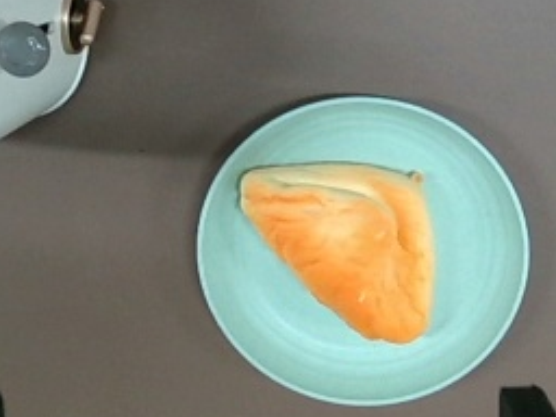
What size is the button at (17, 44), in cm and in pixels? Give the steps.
Physical span ~ 2.4 cm
Endpoints: (0, 31), (45, 66)
Span in the image = sqrt((45 - 0)**2 + (66 - 31)**2) = 57 px
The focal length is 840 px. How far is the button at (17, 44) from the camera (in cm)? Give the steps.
Distance = focal length * physical span / span in the image = 840 * 2.4 / 57 = 35.4 cm
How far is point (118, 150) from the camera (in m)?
0.525
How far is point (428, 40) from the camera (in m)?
0.496
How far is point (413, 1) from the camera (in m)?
0.492
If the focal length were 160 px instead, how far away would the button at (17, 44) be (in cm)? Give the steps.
Distance = focal length * physical span / span in the image = 160 * 2.4 / 57 = 6.7 cm
